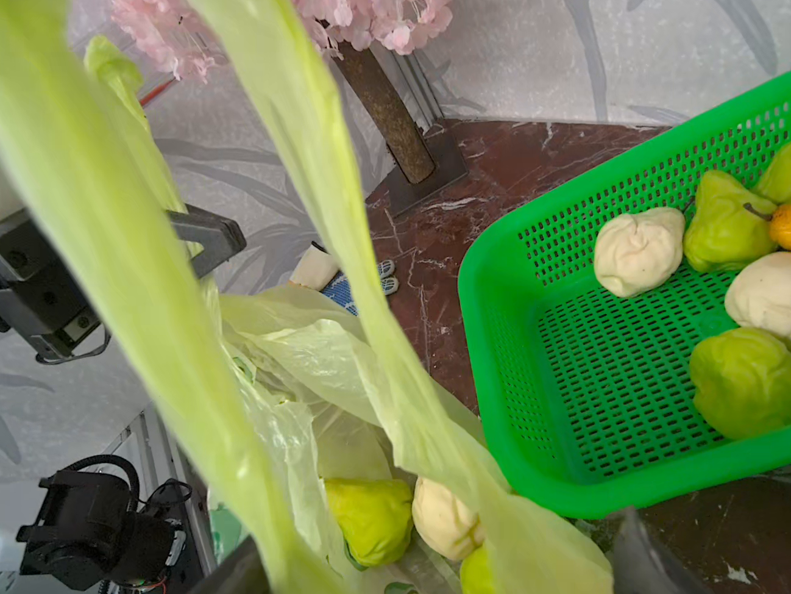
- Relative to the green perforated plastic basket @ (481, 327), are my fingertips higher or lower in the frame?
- lower
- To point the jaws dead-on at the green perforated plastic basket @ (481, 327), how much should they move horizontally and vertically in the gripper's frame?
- right: 28 mm, then down: 84 mm
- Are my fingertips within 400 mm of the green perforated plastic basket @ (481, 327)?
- yes
